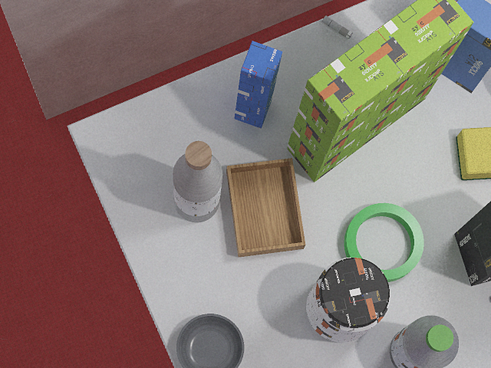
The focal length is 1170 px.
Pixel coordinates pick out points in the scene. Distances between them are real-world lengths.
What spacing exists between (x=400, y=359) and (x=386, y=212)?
0.643 feet

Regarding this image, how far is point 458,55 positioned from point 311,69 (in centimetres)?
20.0

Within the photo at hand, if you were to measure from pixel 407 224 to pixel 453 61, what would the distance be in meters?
0.224

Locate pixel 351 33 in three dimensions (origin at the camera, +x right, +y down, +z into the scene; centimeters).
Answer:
(14.5, -20.6, 159.7)

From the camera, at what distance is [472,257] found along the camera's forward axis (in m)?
1.488

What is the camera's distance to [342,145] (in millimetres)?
1440

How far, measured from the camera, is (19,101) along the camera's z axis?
8.351ft

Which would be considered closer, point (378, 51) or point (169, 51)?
point (378, 51)

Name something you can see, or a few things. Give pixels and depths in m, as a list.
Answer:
- box (375, 83): 1.294 m
- jar (347, 300): 1.377 m

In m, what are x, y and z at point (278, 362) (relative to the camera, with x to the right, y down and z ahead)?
(0.042, 0.228, 1.493)

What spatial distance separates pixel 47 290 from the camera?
2.449m

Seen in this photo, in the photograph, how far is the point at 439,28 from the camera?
4.309 ft

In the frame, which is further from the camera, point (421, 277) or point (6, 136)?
point (6, 136)

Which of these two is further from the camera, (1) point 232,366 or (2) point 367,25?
(2) point 367,25

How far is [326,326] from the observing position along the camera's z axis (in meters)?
1.420

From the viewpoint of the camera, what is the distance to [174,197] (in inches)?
58.36

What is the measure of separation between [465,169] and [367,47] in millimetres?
309

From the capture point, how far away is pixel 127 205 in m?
1.533
